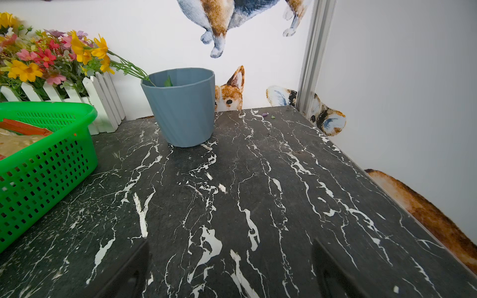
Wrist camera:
> do i go right to grab the blue-grey pot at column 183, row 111? Reply YES or NO.
NO
> Where does the basket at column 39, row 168 sit laterally compared with the fingertips?
left by 249 mm
> Robot self-check: advance 200 mm in gripper direction; still short of the basket? Reply YES or NO.
NO
